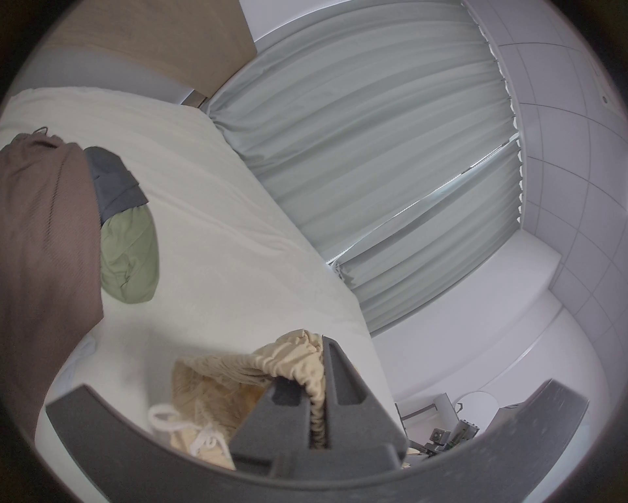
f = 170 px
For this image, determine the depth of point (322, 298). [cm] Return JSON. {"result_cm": 80.8}
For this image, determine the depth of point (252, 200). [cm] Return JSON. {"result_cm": 72.4}
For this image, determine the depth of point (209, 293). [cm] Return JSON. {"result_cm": 28.5}
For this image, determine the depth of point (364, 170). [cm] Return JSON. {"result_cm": 104.0}
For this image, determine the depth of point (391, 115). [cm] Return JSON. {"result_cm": 85.3}
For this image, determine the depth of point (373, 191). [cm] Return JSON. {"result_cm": 112.0}
